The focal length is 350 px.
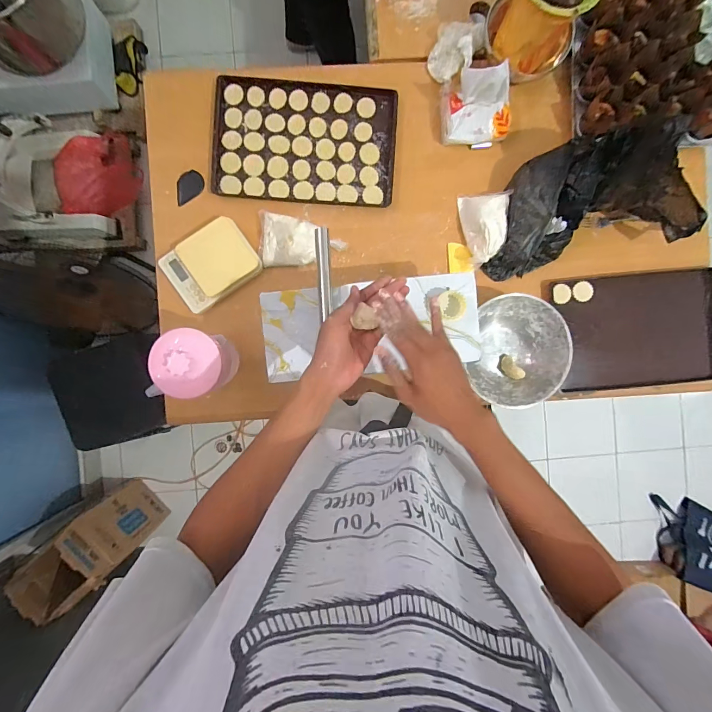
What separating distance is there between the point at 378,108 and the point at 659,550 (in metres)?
2.003

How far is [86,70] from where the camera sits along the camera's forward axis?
1.274m

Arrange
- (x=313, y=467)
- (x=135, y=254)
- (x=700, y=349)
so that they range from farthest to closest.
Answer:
(x=135, y=254)
(x=700, y=349)
(x=313, y=467)

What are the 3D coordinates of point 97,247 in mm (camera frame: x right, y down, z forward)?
(-1001, -421, 1357)

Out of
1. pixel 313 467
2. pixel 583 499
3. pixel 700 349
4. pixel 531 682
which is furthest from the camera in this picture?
pixel 583 499

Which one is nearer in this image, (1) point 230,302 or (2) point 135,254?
(1) point 230,302

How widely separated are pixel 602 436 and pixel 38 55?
2570 mm

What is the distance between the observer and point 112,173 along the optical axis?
1.367m

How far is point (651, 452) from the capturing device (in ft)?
4.877

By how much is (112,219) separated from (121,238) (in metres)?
0.083

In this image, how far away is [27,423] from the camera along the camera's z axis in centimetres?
113.2

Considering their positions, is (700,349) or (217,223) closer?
(217,223)

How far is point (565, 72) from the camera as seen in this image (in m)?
0.719

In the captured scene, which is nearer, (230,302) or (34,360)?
(230,302)

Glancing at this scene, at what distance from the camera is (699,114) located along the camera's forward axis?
0.703 m

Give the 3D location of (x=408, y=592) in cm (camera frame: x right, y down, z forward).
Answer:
(3.4, 15.6, 23.1)

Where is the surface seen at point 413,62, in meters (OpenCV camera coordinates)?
(0.120, -0.615, 0.736)

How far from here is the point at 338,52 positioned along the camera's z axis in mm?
1250

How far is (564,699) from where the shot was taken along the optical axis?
19.3 cm

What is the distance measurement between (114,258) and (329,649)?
1.682m

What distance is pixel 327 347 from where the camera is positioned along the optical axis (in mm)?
434

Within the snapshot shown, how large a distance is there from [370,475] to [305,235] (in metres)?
0.528

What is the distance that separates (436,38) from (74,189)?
134.3cm
